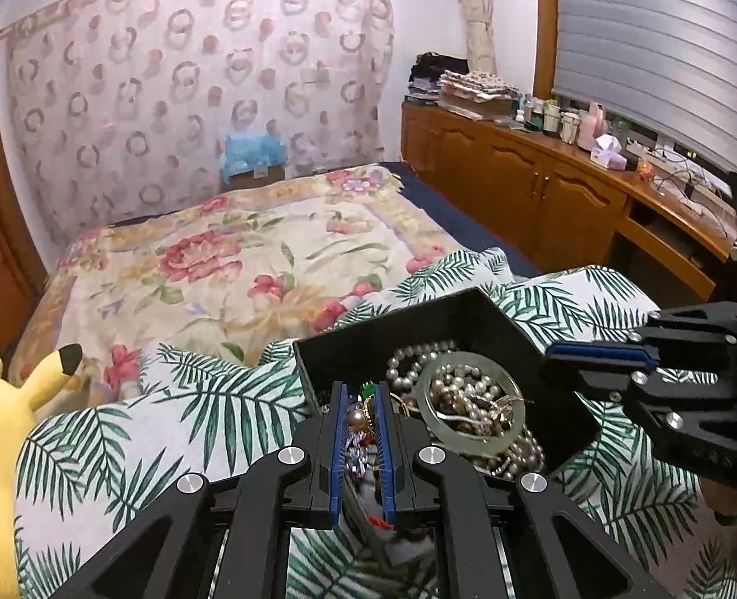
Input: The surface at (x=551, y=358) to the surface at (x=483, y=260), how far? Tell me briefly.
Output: The distance separating the surface at (x=551, y=358) and the surface at (x=483, y=260) is roughly 0.707 m.
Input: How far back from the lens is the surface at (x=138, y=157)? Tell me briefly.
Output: The distance from the camera to the surface at (x=138, y=157) is 1.359 m.
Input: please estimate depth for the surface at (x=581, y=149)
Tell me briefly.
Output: The distance between the lens and the surface at (x=581, y=149) is 1.156 m.
